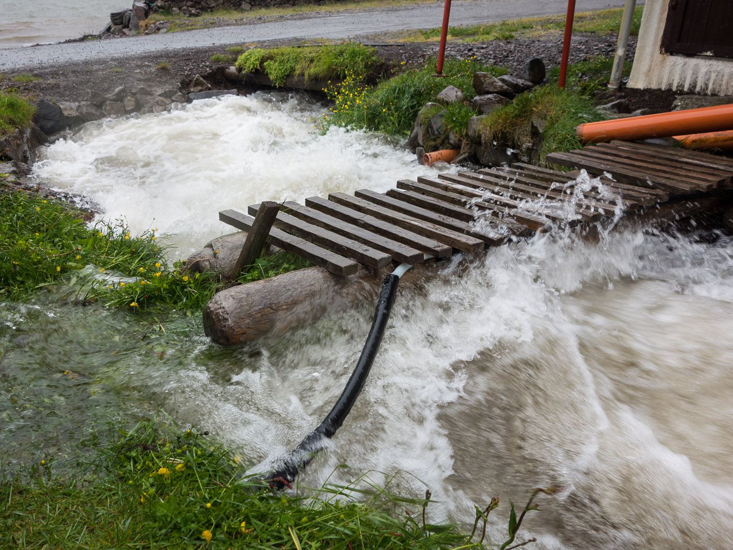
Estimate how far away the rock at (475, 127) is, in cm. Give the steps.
Edges: (477, 115), (473, 142)
Physical span ≈ 37.2 cm
Span in pixels = √((477 − 473)² + (142 − 115)²) = 27 px
Focal length ≈ 530 px
Depth = focal length × physical span / span in pixels = 530 × 37.2 / 27 = 730.2 cm
